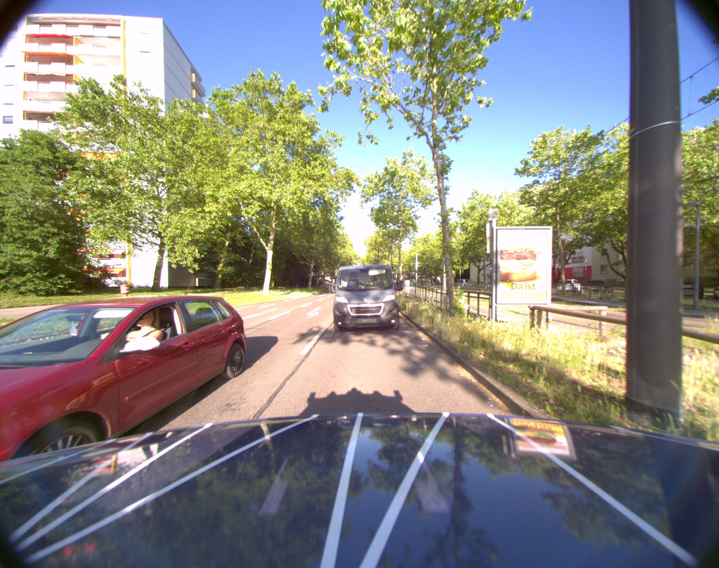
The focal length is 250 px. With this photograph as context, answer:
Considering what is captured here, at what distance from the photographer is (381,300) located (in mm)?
7395

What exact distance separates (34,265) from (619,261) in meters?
61.3

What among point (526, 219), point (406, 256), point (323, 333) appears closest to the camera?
point (323, 333)

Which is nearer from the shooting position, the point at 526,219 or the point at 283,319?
the point at 283,319

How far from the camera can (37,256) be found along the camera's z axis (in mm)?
14203

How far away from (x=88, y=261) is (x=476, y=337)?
25.0m

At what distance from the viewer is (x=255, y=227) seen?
2475 cm

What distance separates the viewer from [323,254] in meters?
53.3

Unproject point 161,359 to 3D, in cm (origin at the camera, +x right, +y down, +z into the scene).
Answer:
(-216, 78, 273)

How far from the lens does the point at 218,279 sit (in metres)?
34.5

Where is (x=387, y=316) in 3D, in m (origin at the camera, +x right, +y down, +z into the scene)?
(0.75, 0.84, 7.20)

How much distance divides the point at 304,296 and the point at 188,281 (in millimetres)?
25267

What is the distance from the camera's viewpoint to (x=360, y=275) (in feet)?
28.1

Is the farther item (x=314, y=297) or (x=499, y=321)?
(x=314, y=297)

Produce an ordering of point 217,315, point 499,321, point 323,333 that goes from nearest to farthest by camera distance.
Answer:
point 217,315, point 323,333, point 499,321

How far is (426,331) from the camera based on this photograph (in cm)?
753

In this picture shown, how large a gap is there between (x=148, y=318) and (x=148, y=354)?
437 millimetres

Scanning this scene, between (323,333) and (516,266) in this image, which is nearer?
(516,266)

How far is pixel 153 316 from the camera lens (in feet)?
9.94

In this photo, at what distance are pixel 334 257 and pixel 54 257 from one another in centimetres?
4334

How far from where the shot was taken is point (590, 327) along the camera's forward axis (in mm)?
3923

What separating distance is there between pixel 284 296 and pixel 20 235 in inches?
670

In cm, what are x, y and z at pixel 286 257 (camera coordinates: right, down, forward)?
(-1507, -591, 5132)
